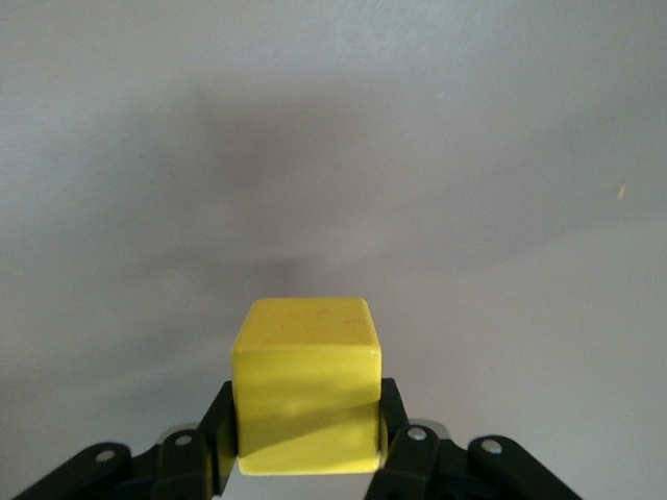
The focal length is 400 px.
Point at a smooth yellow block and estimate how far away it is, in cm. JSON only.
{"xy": [306, 356], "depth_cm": 13.2}
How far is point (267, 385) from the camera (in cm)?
13.4
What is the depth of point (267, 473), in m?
0.141
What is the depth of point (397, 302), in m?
0.271
